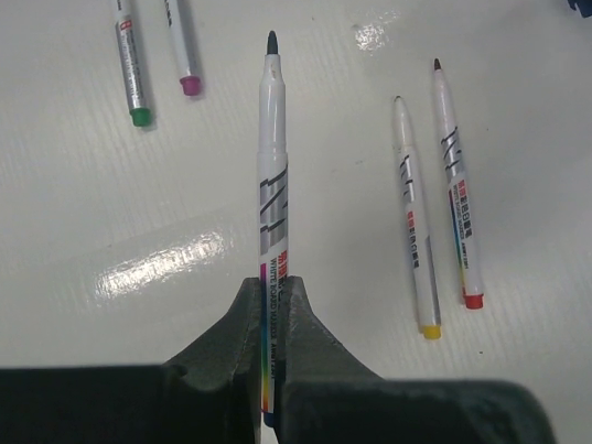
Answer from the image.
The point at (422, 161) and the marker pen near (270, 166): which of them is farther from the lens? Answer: The point at (422, 161).
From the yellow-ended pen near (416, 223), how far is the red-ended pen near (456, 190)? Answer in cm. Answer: Around 2.8 centimeters.
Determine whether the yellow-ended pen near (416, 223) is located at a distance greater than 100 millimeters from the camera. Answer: Yes.
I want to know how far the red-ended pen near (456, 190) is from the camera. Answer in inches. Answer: Around 8.8 inches.
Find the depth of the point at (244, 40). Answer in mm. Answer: Around 233 millimeters.
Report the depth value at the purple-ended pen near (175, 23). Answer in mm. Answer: Around 226 millimeters.
